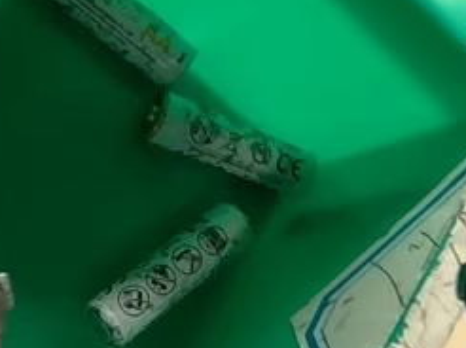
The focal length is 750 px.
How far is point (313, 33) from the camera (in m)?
0.178
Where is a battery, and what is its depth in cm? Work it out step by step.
Location: (173, 273)
Opposite edges: (155, 252), (187, 292)
Size in the image = sqrt((187 - 155)**2 + (292 - 252)**2) = 51 px
Actual size ~ 1.4 cm
Distance = focal length * actual size / size in the image = 750 * 1.4 / 51 = 20.6 cm
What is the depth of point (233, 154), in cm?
21.3
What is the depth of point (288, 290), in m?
0.193
